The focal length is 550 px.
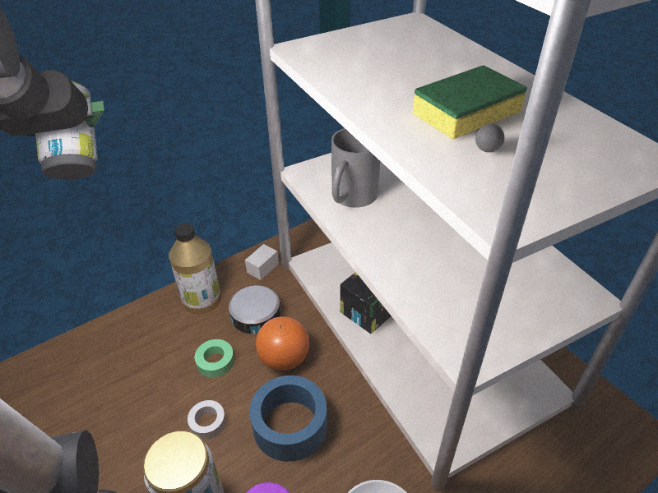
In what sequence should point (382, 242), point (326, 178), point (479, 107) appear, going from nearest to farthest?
point (479, 107), point (382, 242), point (326, 178)

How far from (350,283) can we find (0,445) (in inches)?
21.54

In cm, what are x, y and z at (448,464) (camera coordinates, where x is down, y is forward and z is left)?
(26.7, 67.7, -14.6)

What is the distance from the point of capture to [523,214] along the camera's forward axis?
0.407 meters

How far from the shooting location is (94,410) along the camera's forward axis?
2.696 feet

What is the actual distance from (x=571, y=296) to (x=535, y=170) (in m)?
0.362

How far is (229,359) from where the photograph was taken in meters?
0.862

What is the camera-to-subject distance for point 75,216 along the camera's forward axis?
2.141m

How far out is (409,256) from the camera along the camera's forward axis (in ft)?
2.426

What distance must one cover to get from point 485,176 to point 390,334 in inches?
16.90

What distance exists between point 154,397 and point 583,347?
131.6 centimetres

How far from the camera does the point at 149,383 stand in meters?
0.855

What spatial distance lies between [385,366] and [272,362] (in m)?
0.173

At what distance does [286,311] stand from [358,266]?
0.883ft

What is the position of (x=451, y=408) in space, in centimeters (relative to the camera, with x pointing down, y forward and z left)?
(17.6, 60.1, -13.3)

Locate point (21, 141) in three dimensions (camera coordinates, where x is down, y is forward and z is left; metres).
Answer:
(-0.480, 2.539, 1.407)

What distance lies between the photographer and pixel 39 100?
68.6 centimetres

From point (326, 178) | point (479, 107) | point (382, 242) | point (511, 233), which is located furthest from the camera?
point (326, 178)

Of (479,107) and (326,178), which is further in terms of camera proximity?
(326,178)

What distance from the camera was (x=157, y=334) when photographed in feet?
3.030

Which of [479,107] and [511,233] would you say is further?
[479,107]

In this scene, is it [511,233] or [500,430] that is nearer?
[511,233]

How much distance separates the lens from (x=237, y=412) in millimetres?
817
